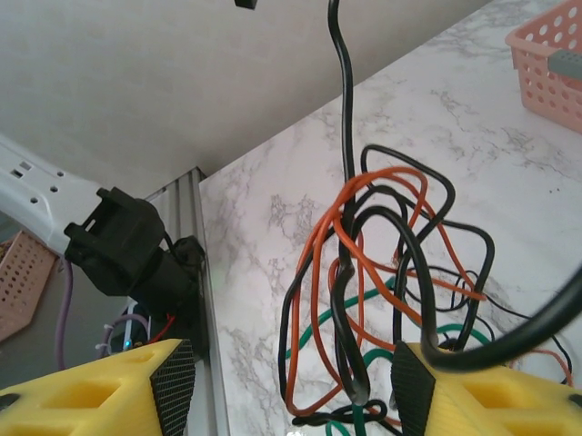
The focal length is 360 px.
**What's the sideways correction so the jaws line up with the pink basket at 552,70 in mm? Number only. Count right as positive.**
+213

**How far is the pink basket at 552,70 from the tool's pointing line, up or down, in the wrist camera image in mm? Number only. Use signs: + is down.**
-56

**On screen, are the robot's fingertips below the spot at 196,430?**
no

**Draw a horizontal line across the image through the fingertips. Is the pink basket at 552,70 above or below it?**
above

